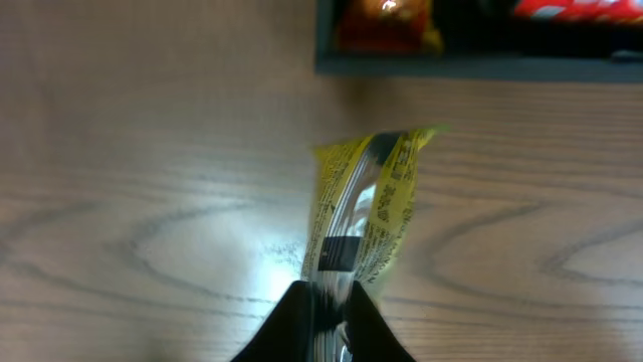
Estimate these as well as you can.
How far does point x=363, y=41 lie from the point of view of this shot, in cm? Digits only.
18.3

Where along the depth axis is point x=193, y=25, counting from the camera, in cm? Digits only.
19.3

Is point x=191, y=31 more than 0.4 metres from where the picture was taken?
no

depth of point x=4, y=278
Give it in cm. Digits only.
22.8

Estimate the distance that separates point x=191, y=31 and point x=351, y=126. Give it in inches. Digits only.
4.4

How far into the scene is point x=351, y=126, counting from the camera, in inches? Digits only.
8.2

